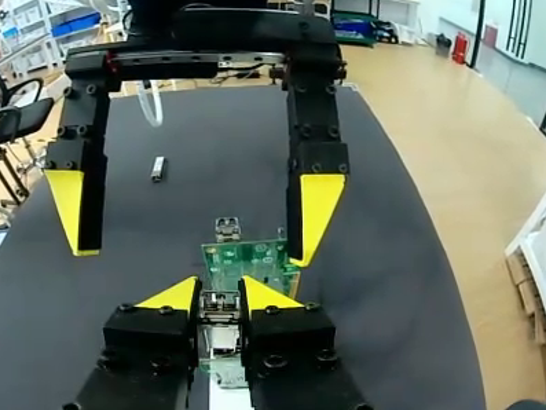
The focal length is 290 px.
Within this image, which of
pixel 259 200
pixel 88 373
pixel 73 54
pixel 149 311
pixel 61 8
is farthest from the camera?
pixel 61 8

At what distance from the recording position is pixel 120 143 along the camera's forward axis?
1.657ft

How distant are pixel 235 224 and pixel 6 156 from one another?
1.694 m

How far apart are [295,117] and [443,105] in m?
2.659

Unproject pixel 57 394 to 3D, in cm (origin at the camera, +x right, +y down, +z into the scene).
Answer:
(-21.9, 21.8, 19.9)

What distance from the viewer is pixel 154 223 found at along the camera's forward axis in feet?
1.241

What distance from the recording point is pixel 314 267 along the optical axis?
0.338 m

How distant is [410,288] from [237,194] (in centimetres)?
26.9

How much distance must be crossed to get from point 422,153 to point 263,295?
189.2 centimetres

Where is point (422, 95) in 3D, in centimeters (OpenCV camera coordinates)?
(139.2, -93.6, 225.5)

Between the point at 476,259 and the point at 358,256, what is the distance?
3.996 feet

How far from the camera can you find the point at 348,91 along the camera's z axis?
65.2 centimetres

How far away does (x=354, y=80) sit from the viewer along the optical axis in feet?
7.904

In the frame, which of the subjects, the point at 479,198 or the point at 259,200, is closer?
the point at 259,200

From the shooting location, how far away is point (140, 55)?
119 millimetres

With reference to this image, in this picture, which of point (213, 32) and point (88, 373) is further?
point (88, 373)

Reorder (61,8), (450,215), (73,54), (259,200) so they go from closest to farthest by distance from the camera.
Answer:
(73,54) → (259,200) → (450,215) → (61,8)

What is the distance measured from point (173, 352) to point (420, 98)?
2692 mm

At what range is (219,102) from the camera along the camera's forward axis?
60.8 centimetres

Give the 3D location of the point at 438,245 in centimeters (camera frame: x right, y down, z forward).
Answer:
(22.6, 5.9, 35.0)

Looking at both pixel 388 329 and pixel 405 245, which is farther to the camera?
pixel 405 245

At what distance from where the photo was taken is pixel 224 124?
545 millimetres

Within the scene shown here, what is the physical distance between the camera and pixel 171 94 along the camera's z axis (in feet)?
2.109
